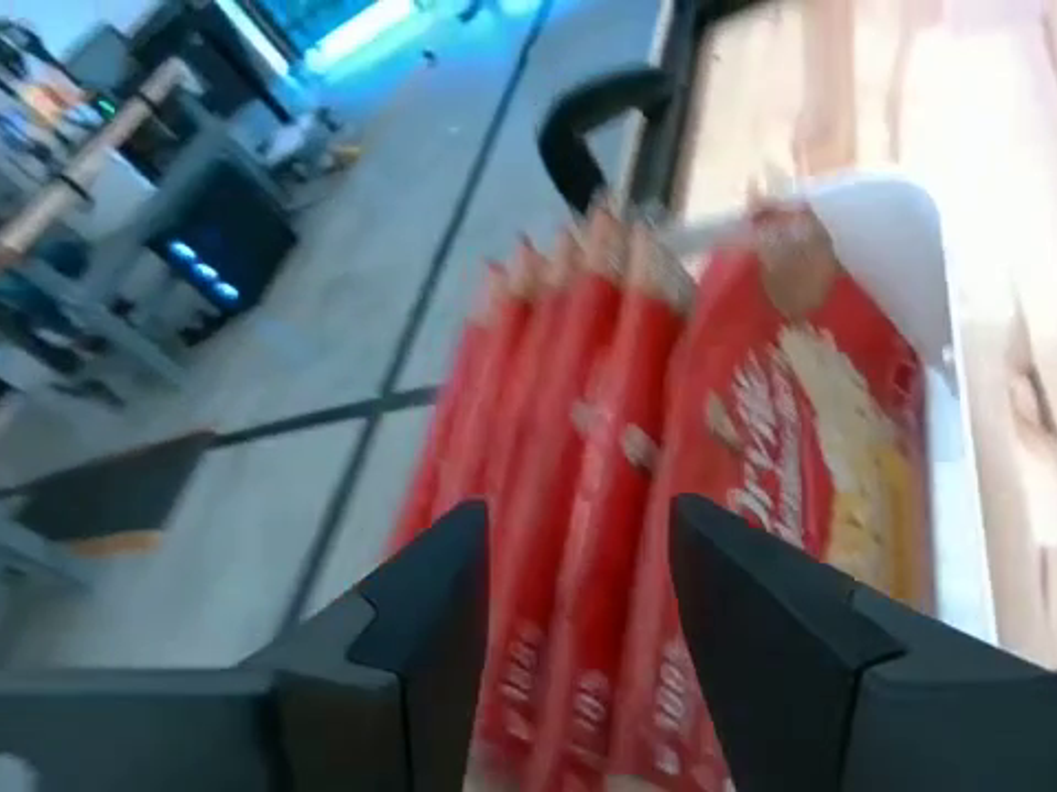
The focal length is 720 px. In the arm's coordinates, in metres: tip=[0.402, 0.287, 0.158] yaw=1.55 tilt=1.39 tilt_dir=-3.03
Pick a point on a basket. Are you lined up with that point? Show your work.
Basket: at (899, 229)
Spot straight below the gripper: (676, 644)
Error right in the image ≈ 0.086 m
Error up in the image ≈ 0.112 m
Image right, in the arm's axes = (cos(yaw), sin(yaw)) = (cos(1.55), sin(1.55)) = (0.021, 1.000)
Image up, in the arm's axes = (-sin(yaw), cos(yaw)) = (-1.000, 0.021)
Move = error right · image right + error up · image up = 0.086 · (0.021, 1.000) + 0.112 · (-1.000, 0.021) = (-0.110, 0.088) m
Target = tip + move = (0.402, 0.287) + (-0.110, 0.088) = (0.292, 0.375) m
Distance to move = √((-0.110)² + 0.088²) = 0.141 m
Lined up (within 0.02 m)? 0.141 ≥ 0.02, so no
